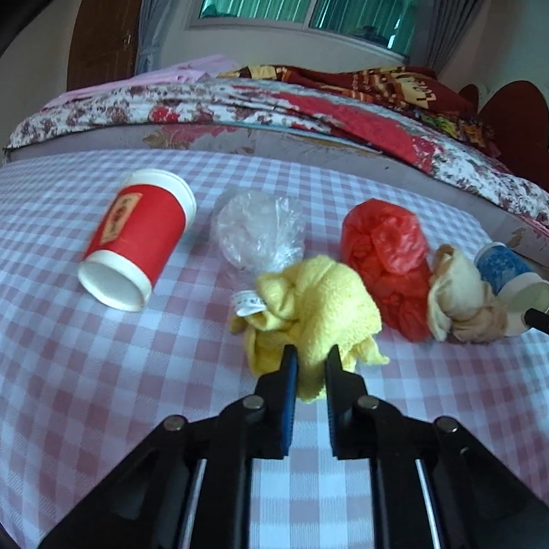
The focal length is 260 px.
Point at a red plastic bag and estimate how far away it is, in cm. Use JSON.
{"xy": [384, 245], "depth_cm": 15.9}
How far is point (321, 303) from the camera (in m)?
0.12
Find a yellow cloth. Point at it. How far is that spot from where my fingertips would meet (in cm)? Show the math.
Where the fingertips would meet: pixel (309, 356), depth ≈ 13.1 cm
Yellow cloth: pixel (319, 303), depth ≈ 12.0 cm
Ahead = object depth − fingertip depth = 12.0 − 13.1 = -1.1 cm
Right of the fingertips ≈ 0.4 cm
Down from the fingertips ≈ -2.8 cm
Distance = √(ahead² + right² + down²) = √((-1.1)² + 0.4² + (-2.8)²) = 3.0 cm
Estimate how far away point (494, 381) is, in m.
0.17
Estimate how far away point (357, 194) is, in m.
0.32
